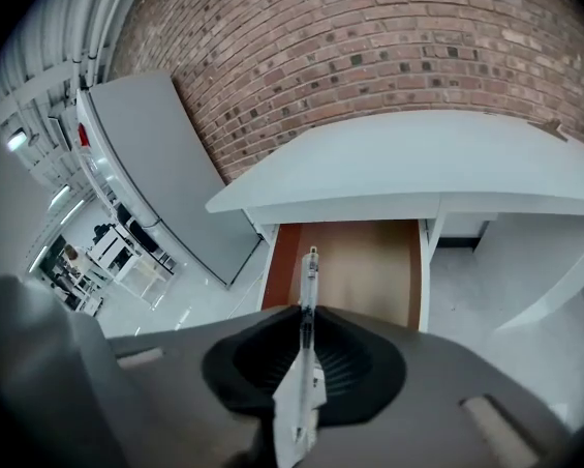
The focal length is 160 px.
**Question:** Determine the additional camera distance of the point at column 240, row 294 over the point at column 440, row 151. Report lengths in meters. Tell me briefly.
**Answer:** It's 0.929 metres deeper.

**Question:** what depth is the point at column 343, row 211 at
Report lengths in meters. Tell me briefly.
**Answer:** Roughly 0.200 metres.

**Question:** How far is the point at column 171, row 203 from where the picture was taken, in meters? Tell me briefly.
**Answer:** Roughly 0.774 metres.

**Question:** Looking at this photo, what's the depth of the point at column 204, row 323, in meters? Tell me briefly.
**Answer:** Around 0.991 metres.

